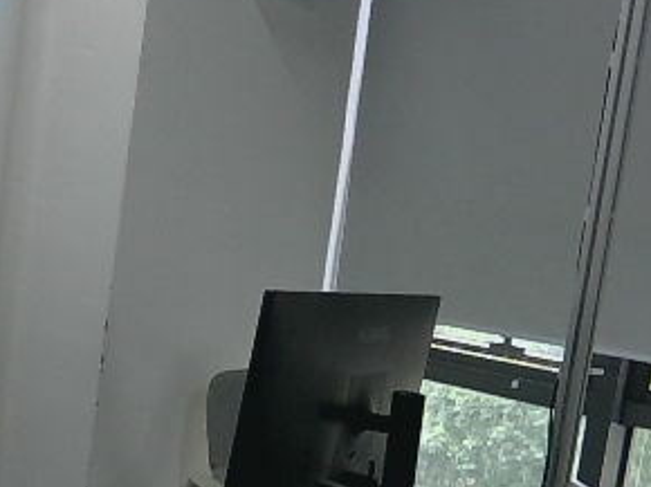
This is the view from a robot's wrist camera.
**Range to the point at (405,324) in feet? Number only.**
4.6

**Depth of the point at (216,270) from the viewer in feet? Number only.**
9.0

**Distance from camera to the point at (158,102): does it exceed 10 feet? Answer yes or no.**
no

